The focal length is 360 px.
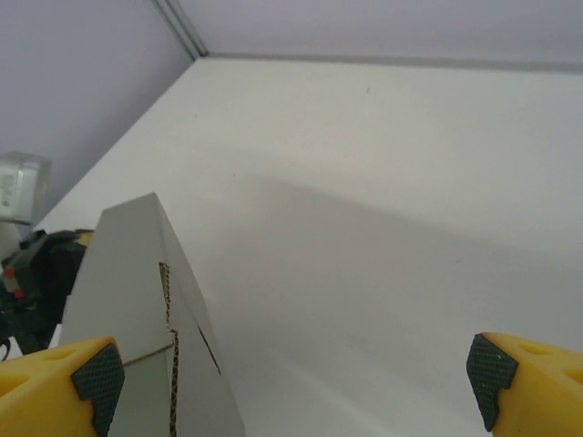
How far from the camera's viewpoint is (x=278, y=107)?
1.743 feet

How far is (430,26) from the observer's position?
17.12 inches

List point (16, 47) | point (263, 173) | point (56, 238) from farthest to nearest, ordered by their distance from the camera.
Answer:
point (16, 47), point (263, 173), point (56, 238)

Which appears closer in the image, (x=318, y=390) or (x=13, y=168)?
(x=13, y=168)

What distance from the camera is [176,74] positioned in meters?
0.742

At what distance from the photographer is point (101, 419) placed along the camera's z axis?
0.086 metres

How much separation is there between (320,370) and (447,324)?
10.8 centimetres

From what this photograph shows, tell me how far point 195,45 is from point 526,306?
0.740 m

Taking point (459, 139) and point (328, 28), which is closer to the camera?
point (459, 139)

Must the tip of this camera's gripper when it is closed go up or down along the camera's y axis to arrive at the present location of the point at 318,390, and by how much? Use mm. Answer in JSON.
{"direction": "down", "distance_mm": 102}

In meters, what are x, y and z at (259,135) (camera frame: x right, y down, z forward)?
(-0.049, -0.118, 0.510)

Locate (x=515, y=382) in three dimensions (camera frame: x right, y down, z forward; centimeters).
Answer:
(4.8, 3.6, 7.6)

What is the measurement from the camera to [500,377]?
0.081 m

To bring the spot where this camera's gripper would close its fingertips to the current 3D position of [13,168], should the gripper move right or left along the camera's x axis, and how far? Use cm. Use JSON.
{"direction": "left", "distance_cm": 18.7}

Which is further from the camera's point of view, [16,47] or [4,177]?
[16,47]

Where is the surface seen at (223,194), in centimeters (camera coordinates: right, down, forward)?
(-9.1, -3.1, 46.5)

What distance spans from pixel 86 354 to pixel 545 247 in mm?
315

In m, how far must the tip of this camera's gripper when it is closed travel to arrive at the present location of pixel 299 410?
0.219

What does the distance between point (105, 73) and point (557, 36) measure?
67.5 cm

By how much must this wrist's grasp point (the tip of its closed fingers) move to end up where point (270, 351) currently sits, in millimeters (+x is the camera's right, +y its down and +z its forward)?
(-22, 84, 223)

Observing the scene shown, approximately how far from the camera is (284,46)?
0.610 metres

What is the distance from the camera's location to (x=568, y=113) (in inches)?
13.28

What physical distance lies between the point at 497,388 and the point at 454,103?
386 mm

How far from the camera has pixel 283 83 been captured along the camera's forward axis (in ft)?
1.853

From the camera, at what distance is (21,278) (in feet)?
0.766

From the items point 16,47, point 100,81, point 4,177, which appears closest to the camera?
point 4,177

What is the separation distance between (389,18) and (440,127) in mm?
176
